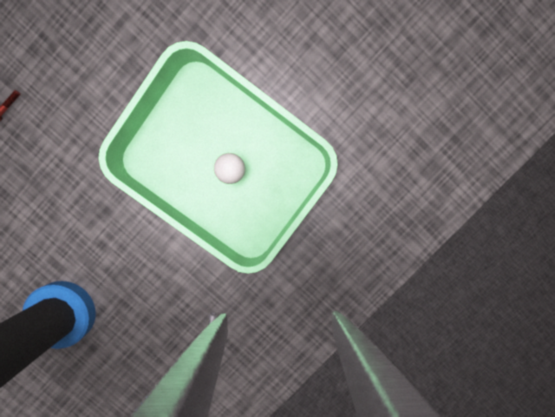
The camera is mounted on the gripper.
Question: How far is the ball @ <229, 168> from me, looking through this camera? (Unit: cm)
Answer: 38.5

Question: The ball @ <229, 168> and the surface at <493, 281>: distance? (Unit: cm)
Answer: 139.1

Question: Does the surface at <538, 151> lie farther from the camera than the bolt @ <9, 102>? True or false?
Answer: true

Question: Find the depth of the tray @ <187, 145>. (Unit: cm)
Answer: 42.1

Question: What's the camera depth reading for the surface at <515, 316>? (Unit: cm)
Answer: 134.5

